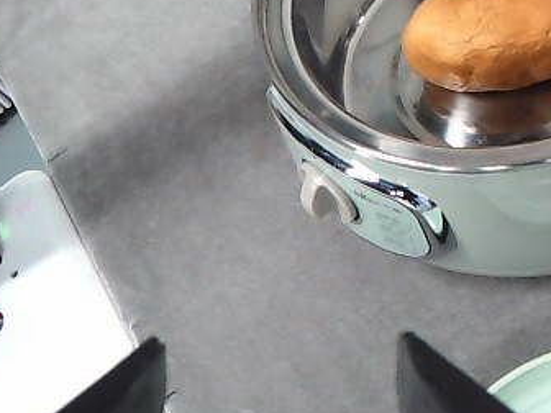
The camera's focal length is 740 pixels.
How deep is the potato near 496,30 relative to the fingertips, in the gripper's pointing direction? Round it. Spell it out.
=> Twenty-seven centimetres
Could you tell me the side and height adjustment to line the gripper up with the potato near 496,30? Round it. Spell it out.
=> Right: eleven centimetres, up: one centimetre
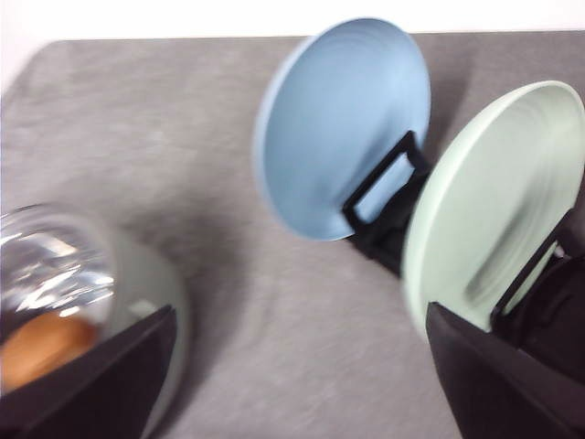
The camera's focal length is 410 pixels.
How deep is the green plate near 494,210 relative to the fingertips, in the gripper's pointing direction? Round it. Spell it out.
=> Twenty centimetres
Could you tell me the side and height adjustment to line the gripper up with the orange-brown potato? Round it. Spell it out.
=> Left: twenty-four centimetres, down: eighteen centimetres
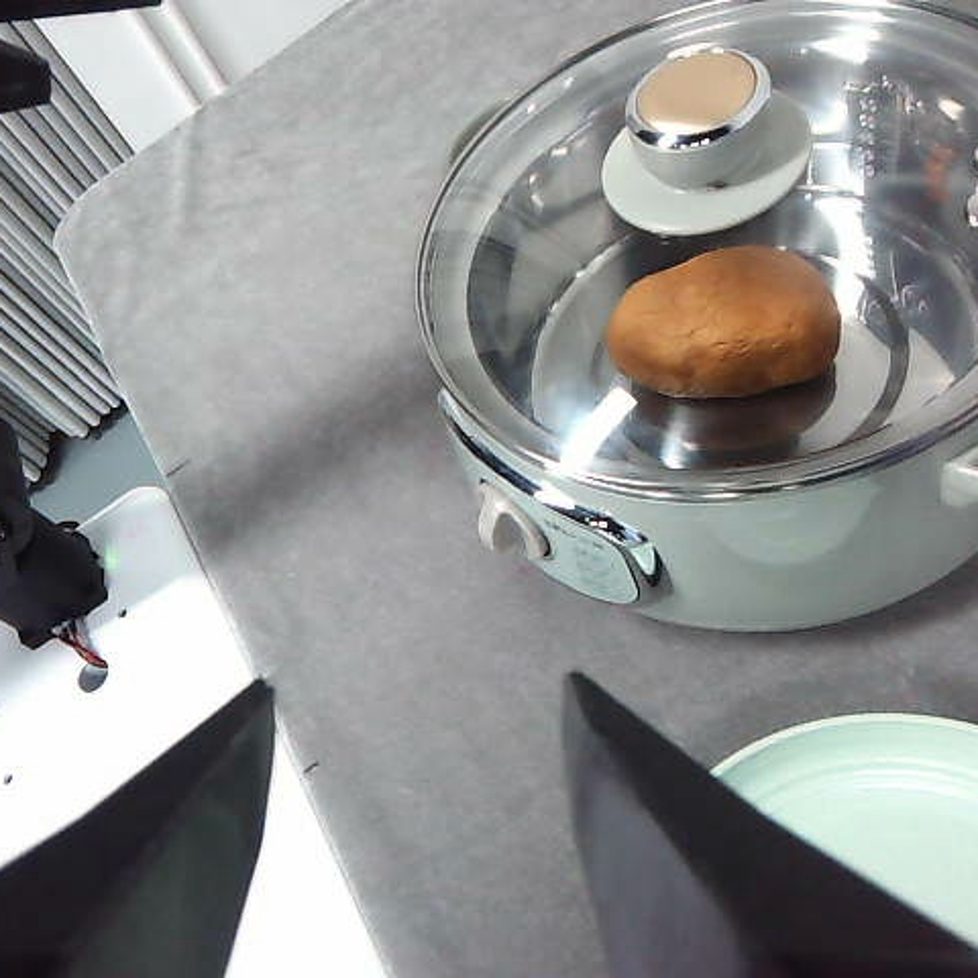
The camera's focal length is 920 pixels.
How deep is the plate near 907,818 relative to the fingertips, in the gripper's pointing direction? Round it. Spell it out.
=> Seventeen centimetres
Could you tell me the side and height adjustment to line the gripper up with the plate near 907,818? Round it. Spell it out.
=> Right: eighteen centimetres, down: seventeen centimetres
